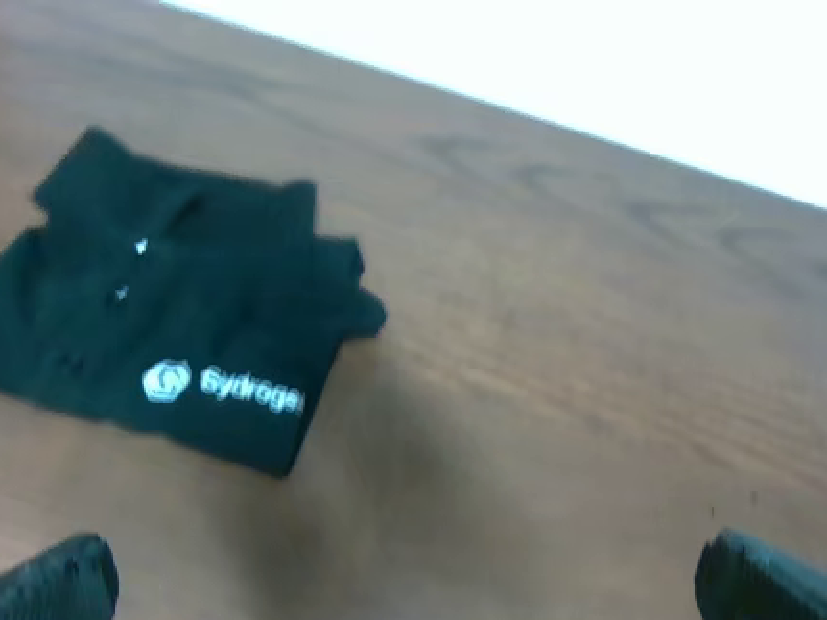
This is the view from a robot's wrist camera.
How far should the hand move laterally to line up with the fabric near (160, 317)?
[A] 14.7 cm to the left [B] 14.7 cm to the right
A
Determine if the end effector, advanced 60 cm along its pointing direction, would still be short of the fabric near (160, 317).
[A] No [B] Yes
A
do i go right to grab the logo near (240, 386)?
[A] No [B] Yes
A
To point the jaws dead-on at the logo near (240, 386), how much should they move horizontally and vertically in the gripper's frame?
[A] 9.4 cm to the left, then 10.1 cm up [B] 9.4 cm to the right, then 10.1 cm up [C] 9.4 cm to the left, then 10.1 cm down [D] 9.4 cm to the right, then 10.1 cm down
C
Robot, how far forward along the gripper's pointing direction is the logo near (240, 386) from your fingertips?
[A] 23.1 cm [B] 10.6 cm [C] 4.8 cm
A
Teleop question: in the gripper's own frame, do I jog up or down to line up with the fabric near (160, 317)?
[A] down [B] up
A
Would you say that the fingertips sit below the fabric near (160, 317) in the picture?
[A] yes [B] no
A
